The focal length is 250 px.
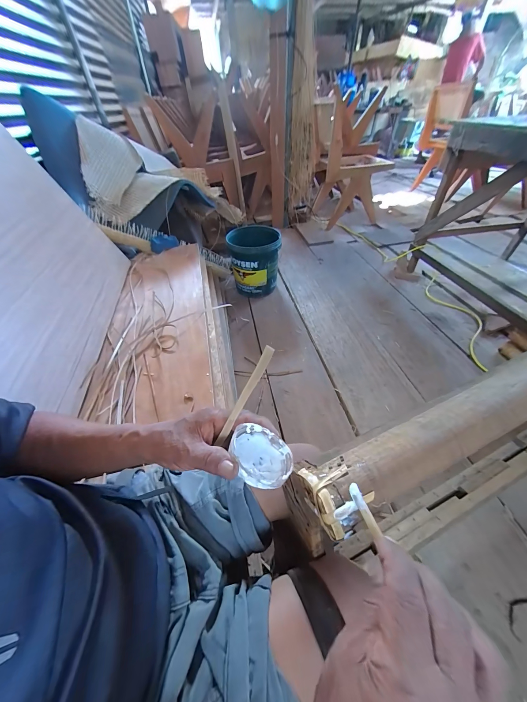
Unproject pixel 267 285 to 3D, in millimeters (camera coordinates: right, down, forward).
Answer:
(23, -404, 1534)

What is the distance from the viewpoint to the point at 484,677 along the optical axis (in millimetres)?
124

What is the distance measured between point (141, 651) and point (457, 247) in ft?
8.164

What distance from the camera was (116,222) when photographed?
1.200 m

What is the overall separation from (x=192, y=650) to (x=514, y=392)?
436mm

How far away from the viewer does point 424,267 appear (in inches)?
64.49

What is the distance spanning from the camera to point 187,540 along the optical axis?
1.109ft

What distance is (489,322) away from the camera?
1.310m

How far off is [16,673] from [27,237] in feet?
3.206

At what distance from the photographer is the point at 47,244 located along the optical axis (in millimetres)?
814

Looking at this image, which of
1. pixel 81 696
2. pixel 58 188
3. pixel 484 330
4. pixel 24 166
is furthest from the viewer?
pixel 484 330

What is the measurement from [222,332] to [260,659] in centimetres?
95.4

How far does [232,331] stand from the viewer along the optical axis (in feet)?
4.575

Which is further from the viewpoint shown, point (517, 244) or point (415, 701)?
point (517, 244)

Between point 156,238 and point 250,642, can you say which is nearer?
point 250,642

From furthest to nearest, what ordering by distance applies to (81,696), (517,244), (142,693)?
(517,244) → (142,693) → (81,696)

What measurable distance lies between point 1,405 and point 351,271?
1776 millimetres

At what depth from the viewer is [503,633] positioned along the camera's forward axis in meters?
0.564

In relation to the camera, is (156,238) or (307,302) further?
(307,302)

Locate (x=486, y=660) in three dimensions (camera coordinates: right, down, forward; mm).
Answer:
(115, 159, 128)

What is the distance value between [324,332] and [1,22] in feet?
6.939

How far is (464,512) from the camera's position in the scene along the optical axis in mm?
608

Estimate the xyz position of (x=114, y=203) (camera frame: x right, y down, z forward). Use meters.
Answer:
(-0.708, -0.701, 1.183)
